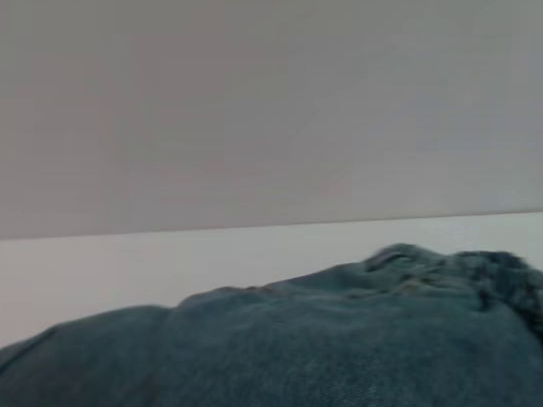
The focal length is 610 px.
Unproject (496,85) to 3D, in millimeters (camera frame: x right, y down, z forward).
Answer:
(205, -108, 556)

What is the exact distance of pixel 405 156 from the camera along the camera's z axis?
1.736 ft

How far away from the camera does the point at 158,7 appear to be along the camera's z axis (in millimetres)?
363

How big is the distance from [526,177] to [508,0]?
0.645 ft

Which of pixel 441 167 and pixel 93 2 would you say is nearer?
pixel 93 2

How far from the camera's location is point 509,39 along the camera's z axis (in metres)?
0.542

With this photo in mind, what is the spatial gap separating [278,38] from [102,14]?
0.121 meters

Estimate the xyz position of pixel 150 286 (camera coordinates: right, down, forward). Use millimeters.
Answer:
(-68, 47, 342)

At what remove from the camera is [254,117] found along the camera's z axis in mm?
429

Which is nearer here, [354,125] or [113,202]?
[113,202]

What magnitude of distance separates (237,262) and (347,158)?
14.7cm

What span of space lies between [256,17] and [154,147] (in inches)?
4.24

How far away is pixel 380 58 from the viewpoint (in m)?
0.472

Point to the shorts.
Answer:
(318, 370)

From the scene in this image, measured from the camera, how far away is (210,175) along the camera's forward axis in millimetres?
429

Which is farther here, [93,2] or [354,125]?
[354,125]

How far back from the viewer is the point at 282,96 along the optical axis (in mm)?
435

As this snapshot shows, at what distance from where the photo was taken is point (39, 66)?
0.342 meters

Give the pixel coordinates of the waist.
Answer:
[528,289]
